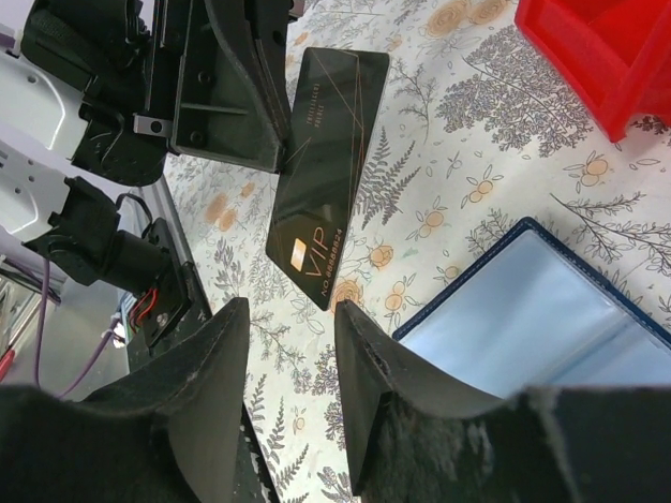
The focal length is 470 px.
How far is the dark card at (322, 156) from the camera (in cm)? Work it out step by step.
True size ≈ 8.3 cm
Endpoints: (293, 282), (348, 50)
Size in the image = √((348 - 293)² + (282 - 50)²) = 238 px
Depth = focal length · true size / size in the image = 470 · 8.3 / 238 = 16.4 cm
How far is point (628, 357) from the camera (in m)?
0.187
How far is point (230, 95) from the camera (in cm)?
21.9
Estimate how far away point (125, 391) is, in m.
0.074
